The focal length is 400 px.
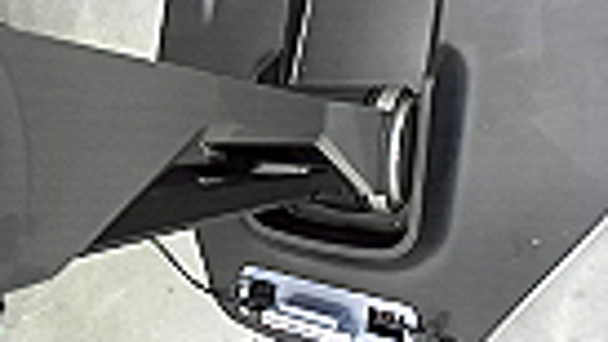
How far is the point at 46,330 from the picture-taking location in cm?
128.4

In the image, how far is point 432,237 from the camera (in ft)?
1.261

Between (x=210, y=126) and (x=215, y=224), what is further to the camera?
(x=215, y=224)

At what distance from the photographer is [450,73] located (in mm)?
387

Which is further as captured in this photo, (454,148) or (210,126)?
(454,148)

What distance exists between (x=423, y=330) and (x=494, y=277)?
87mm

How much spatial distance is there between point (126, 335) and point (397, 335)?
93.7 cm

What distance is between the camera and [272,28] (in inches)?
20.44

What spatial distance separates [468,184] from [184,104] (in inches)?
11.66

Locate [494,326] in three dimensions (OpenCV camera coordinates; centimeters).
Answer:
(17.6, 14.3, 35.7)

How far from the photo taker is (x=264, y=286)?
497mm

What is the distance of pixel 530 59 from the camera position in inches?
14.08

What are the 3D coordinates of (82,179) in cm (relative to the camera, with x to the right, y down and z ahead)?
(-6.6, 0.3, 12.5)

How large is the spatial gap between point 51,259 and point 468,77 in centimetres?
36.3

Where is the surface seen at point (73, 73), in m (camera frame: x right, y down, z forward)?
(-0.066, -0.028, 0.121)

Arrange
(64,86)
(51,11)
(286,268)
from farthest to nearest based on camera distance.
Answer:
(51,11)
(286,268)
(64,86)

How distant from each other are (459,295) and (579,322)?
0.361 m

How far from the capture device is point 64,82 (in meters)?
0.119

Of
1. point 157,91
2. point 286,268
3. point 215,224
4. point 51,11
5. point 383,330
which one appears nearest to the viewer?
point 157,91

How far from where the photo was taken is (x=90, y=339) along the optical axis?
117.4cm

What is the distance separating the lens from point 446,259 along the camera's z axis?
37.9 cm

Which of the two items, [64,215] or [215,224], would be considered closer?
[64,215]

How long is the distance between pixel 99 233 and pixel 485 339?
348 millimetres
